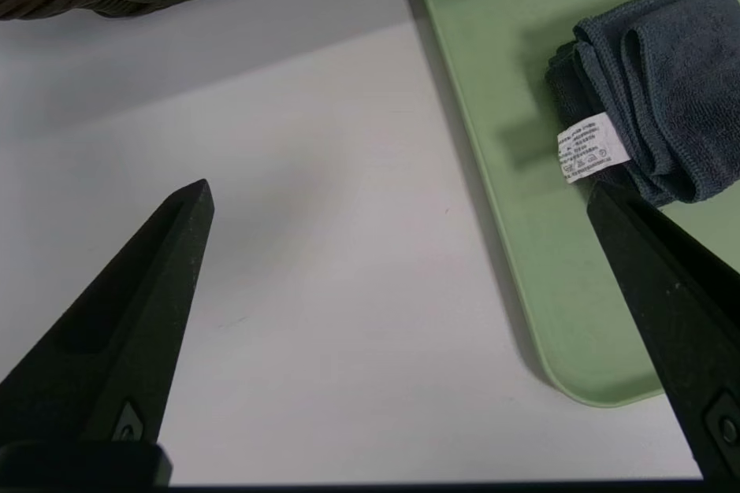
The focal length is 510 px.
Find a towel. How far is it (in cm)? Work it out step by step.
Position in the image: (678, 83)
Endpoints: (627, 2), (710, 196)
Size in the image = √((710 − 627)² + (196 − 2)²) = 211 px
True size ≈ 9.7 cm
Distance from the camera = focal length × true size ÷ size in the image = 510 × 9.7 ÷ 211 = 23.4 cm
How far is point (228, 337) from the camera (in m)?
0.275
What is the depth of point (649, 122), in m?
0.234
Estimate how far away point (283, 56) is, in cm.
28.1
